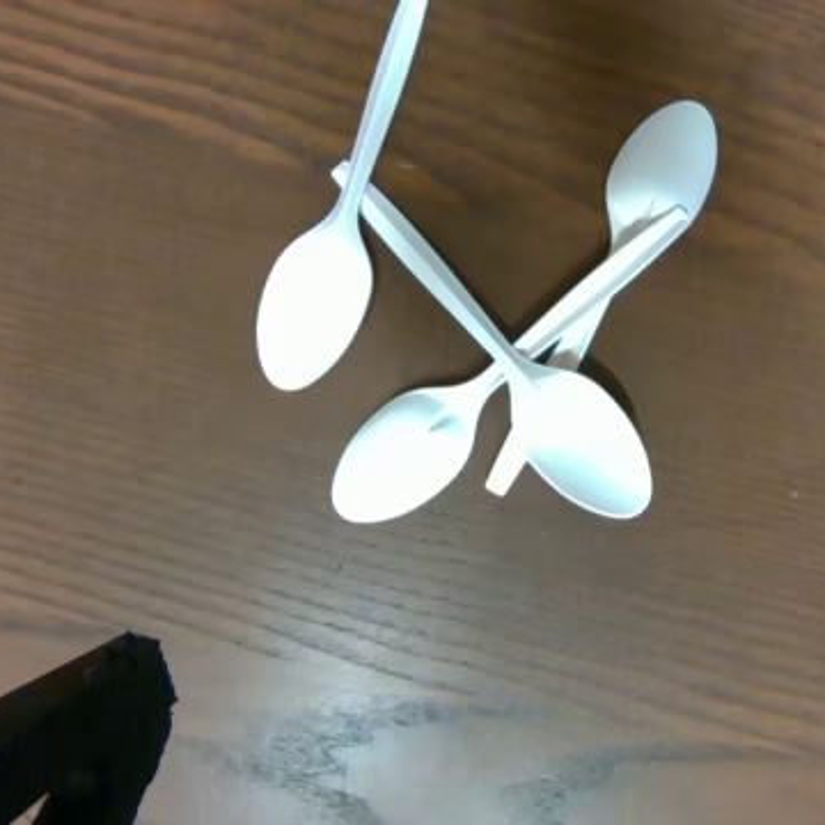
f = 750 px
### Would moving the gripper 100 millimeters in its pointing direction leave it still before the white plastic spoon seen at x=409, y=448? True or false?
true

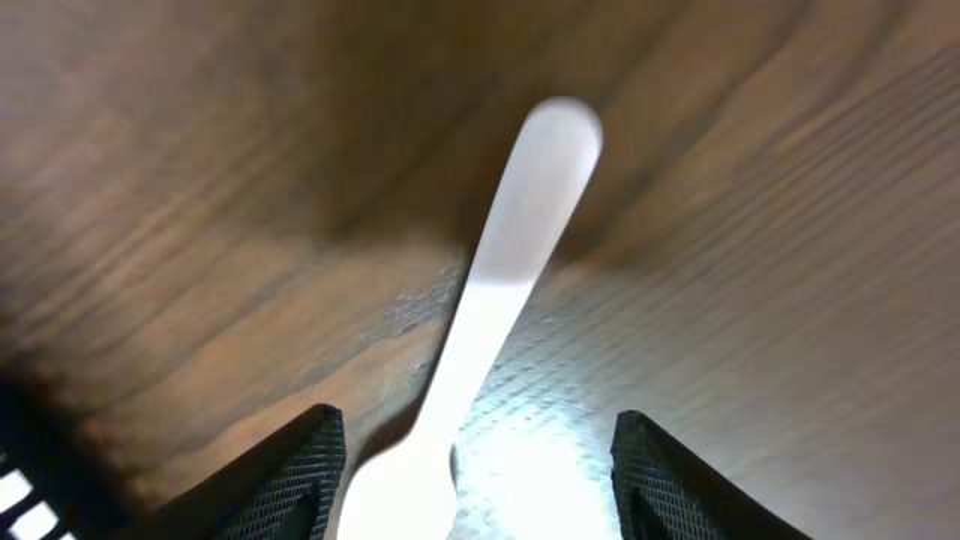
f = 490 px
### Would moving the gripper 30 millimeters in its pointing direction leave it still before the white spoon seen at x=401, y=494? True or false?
true

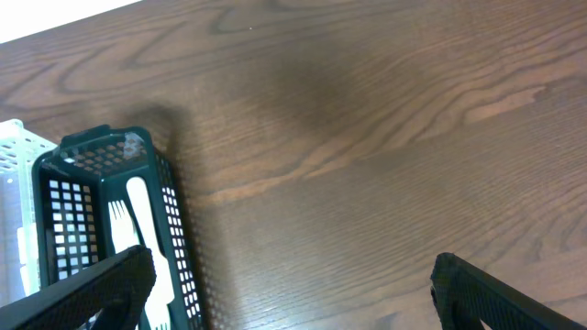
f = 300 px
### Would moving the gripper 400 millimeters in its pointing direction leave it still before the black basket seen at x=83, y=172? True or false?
false

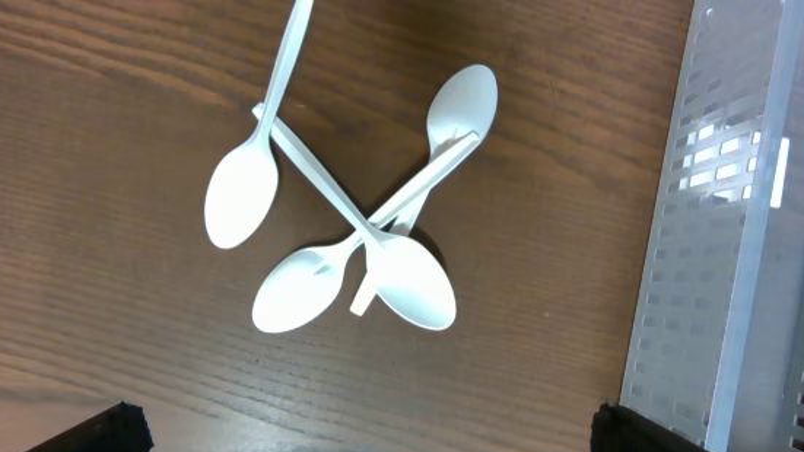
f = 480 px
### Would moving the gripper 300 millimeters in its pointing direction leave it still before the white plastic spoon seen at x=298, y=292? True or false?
false

